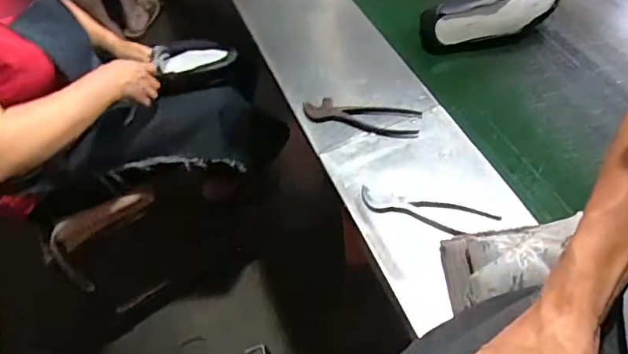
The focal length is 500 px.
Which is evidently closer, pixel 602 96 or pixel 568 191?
pixel 568 191

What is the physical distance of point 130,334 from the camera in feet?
4.550

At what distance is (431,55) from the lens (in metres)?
0.950

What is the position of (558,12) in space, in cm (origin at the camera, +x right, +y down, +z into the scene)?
(52.3, -34.9, 98.5)

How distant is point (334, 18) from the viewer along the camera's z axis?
1.094 meters

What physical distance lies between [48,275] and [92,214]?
12.80 inches

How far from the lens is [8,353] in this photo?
129.1cm

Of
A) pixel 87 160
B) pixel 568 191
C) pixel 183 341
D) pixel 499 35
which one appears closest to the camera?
pixel 568 191

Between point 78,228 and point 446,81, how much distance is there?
2.598 feet

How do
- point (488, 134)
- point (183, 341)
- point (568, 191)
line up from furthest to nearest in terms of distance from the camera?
point (183, 341) > point (488, 134) > point (568, 191)

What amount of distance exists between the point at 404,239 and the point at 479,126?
28.7 centimetres

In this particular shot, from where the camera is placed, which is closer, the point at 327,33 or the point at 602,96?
the point at 602,96

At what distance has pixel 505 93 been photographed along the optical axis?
2.860 ft

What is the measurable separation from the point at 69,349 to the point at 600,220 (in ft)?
4.332

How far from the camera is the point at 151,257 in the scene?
138.4 centimetres

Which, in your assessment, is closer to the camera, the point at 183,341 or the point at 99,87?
the point at 99,87

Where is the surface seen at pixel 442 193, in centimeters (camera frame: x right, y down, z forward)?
(18.9, 2.3, 71.7)

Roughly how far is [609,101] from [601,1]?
0.398m

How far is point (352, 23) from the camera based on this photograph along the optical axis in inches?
42.98

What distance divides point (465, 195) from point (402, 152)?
4.70 inches

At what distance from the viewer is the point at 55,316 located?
1.330m

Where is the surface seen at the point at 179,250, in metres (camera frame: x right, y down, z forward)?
(-0.350, 0.188, 1.413)

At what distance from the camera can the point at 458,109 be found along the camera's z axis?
0.875 metres
